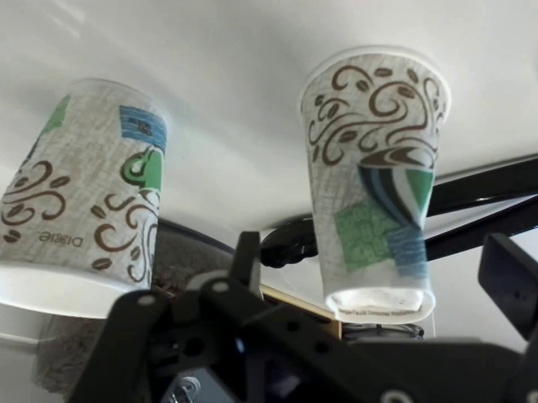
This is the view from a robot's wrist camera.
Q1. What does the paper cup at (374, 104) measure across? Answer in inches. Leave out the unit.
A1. 2.2

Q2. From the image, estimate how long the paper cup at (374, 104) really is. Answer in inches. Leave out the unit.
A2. 5.1

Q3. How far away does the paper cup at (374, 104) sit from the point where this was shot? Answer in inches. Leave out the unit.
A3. 7.3

